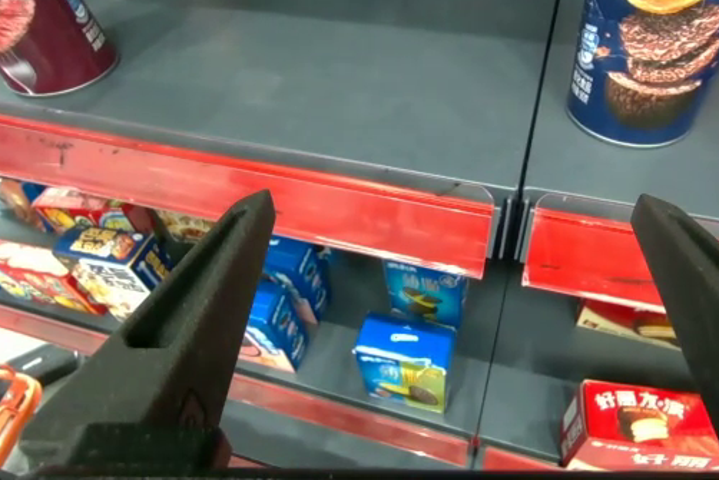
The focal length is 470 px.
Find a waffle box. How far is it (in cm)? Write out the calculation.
Pixel: (404, 348)
Edge pixels: (355, 353), (449, 370)
Size in pixels = sqrt((449 - 355)^2 + (370 - 353)^2) = 96 px
Real size ≈ 9.3 cm
Distance from the camera = focal length * real size / size in pixels = 470 * 9.3 / 96 = 45.5 cm
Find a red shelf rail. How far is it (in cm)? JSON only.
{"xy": [586, 260], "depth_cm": 21.5}
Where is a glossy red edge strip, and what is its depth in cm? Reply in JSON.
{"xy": [375, 427], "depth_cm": 52.7}
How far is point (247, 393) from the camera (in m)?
0.556
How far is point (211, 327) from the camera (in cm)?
8.2
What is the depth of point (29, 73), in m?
0.281
